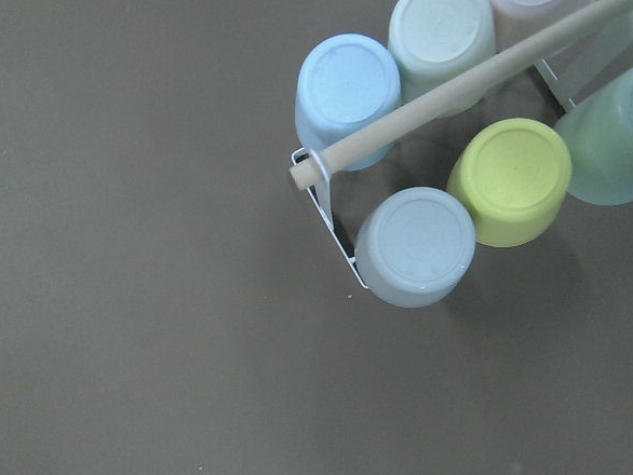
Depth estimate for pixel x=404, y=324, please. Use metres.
0.413 metres
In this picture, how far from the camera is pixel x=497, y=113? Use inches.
17.1 inches
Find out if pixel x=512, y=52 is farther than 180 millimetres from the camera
yes
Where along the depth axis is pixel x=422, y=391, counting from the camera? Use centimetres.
40.4 centimetres
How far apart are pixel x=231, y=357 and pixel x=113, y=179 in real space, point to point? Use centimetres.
18.9 centimetres
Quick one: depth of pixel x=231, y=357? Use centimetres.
41.9 centimetres
